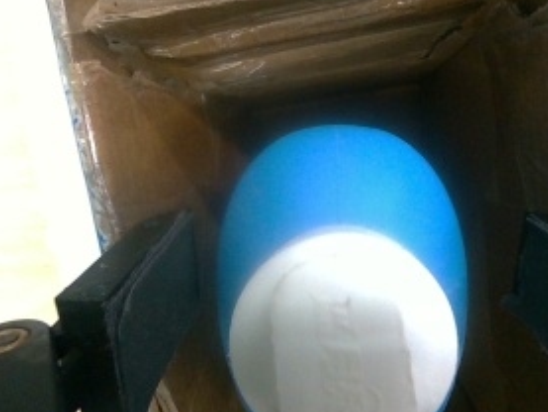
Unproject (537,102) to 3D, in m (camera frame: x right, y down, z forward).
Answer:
(0.063, -0.025, 0.098)

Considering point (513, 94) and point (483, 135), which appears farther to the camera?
point (483, 135)

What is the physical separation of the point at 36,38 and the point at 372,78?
0.21m

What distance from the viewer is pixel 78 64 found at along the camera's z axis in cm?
8.8

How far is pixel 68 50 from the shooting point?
0.287ft

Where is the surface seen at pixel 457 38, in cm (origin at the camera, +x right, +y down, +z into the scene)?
(6.1, -5.5, 13.6)

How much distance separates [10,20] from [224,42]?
0.739ft

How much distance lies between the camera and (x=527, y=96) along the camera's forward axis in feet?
0.33

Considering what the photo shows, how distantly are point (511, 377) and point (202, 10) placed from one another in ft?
0.45

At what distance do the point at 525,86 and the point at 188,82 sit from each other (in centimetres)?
9.8

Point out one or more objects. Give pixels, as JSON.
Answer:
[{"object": "white cap", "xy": [343, 294]}]

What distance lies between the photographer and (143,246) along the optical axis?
78mm

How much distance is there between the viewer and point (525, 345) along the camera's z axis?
0.346 feet

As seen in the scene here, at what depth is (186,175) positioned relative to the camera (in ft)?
0.40

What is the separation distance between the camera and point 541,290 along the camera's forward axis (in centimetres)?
7.8

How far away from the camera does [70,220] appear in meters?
0.28

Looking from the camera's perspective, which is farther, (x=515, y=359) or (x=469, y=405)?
(x=469, y=405)

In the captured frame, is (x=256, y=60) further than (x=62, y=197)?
No
